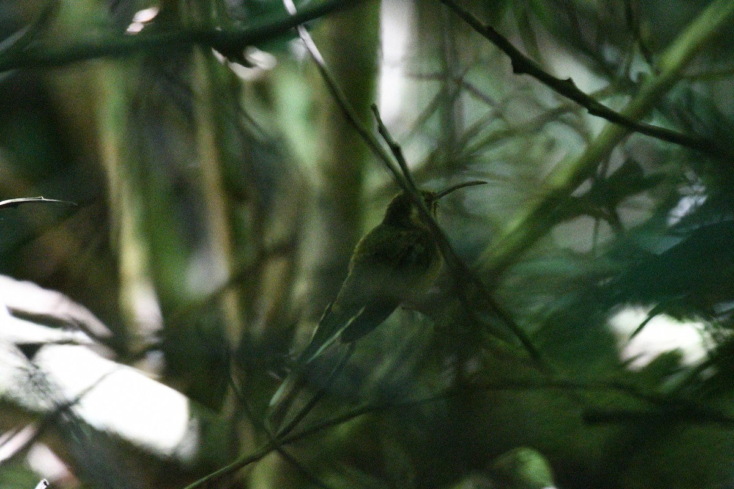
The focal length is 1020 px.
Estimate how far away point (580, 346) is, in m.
0.376
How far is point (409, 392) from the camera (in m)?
0.438
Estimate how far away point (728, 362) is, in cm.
38.0
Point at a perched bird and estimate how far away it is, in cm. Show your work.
Location: (375, 282)
Edge pixels: (271, 419), (472, 181)
Apparent span = √((472 - 271)² + (419 - 181)²) = 312 px
Actual span ≈ 14.8 cm
Depth = focal length × actual span / apparent span = 1020 × 14.8 / 312 = 48.4 cm
